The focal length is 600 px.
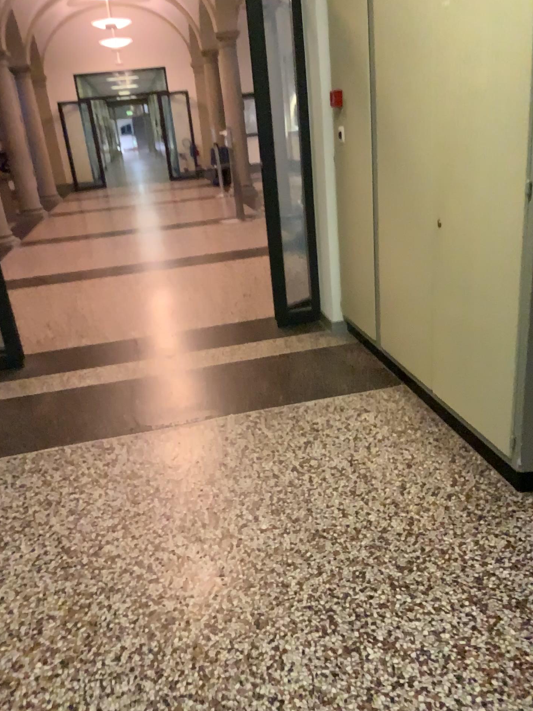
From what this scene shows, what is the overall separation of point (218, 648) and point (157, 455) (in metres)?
1.17

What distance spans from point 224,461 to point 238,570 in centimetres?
70

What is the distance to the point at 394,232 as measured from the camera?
298 centimetres

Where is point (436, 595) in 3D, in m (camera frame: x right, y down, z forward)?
(0.53, 0.75, 1.86)

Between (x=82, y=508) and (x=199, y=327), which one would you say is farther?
(x=199, y=327)

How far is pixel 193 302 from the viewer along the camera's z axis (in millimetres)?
4903

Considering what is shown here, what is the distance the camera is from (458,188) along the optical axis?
2281 mm

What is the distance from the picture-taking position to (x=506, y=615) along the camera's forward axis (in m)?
1.78

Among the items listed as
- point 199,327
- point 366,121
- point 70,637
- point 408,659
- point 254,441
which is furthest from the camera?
point 199,327

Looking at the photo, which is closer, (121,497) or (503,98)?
(503,98)

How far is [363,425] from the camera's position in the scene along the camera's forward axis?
2.86 meters

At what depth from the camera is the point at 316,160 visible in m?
3.79

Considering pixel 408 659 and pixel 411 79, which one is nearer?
pixel 408 659

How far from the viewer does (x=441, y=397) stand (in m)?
2.77

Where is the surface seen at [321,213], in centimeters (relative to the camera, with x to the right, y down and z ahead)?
(37, -94, 395)

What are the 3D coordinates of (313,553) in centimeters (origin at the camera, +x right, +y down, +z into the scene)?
(16, 69, 209)

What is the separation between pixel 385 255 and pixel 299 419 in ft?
3.23

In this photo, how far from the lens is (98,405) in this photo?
3327mm

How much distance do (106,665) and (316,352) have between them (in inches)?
92.1

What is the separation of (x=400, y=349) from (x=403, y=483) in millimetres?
1001

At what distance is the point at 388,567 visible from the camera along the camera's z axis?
199 cm

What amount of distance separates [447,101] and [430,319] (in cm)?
94

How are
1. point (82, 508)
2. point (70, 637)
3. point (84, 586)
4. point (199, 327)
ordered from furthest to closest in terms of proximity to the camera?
point (199, 327), point (82, 508), point (84, 586), point (70, 637)
